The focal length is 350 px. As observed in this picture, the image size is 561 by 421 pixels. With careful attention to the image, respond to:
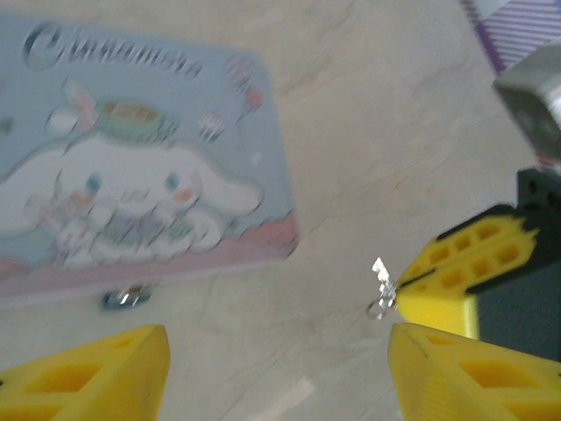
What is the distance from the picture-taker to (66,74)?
0.157m

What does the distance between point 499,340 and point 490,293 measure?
24 mm

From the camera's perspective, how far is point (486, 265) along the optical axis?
5.80 inches

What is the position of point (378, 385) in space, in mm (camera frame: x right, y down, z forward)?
(85, 144, 284)

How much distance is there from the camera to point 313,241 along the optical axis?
28.9 centimetres

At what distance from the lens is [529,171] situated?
0.592 ft

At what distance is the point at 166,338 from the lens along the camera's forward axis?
0.094 metres

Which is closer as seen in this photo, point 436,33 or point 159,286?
point 159,286

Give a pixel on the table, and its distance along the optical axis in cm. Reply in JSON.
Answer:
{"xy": [376, 132], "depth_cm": 35.8}

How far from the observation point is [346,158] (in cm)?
32.9

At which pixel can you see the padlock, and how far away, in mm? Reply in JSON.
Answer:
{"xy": [127, 298], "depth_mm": 215}

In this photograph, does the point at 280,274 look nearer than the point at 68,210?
No

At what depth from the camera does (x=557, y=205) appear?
15.5 cm

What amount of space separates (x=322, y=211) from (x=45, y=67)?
216 millimetres

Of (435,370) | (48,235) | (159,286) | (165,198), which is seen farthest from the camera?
(159,286)

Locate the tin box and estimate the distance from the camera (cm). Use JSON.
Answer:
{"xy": [131, 175], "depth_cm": 16.1}

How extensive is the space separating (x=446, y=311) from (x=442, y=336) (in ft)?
0.245

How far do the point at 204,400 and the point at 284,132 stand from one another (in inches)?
8.48

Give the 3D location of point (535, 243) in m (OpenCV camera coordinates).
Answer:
(0.106, 0.013, 0.139)

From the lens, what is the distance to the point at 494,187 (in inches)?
17.12
